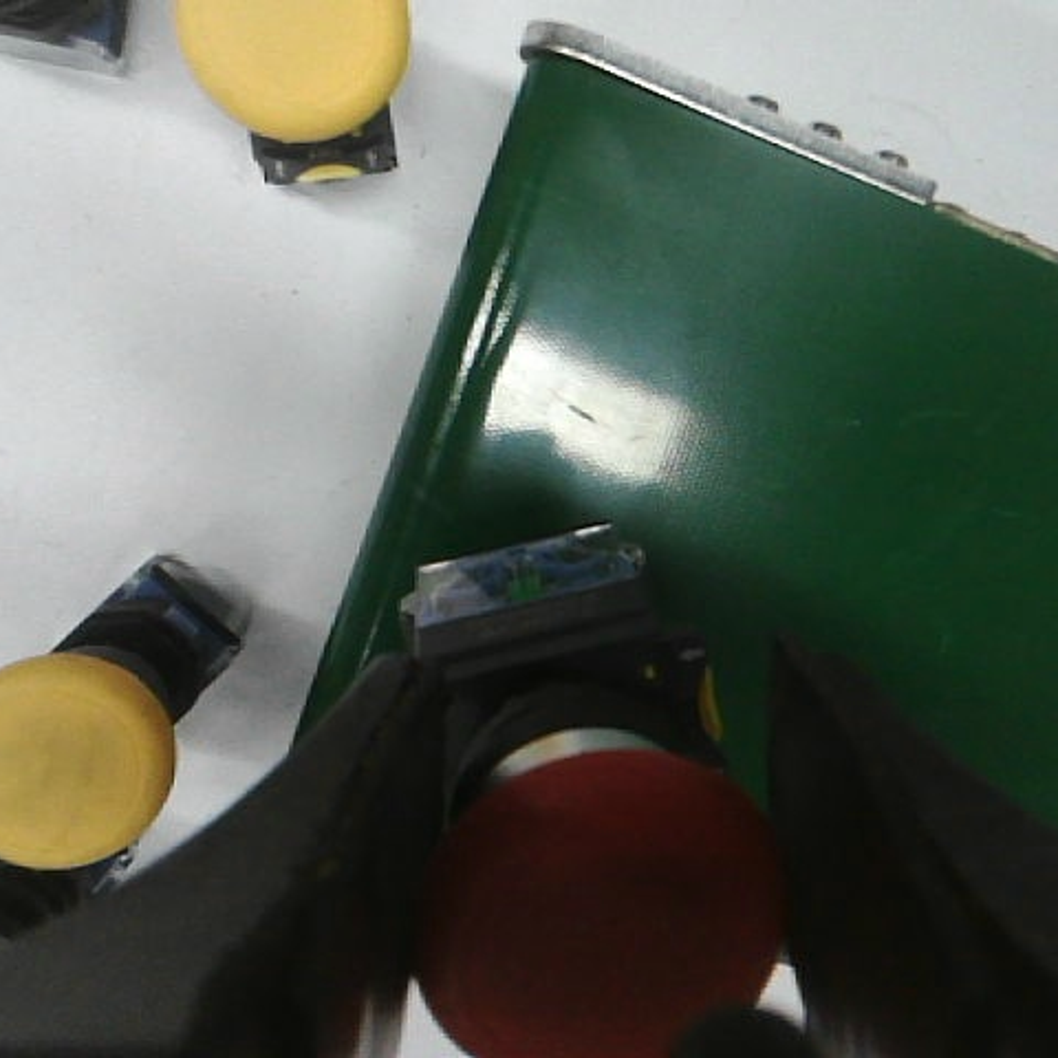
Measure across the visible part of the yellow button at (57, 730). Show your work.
Actual size ~ 3.7 cm
Opposite edges: (57, 653), (57, 867)
Apparent size = 867 - 653 = 214 px
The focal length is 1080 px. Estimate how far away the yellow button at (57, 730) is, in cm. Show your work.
Depth = focal length * actual size / apparent size = 1080 * 3.7 / 214 = 18.7 cm
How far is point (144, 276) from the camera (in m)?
0.249
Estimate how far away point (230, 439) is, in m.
0.256
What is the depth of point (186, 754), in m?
0.263
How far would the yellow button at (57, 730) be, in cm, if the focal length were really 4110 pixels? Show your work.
Depth = focal length * actual size / apparent size = 4110 * 3.7 / 214 = 71.1 cm
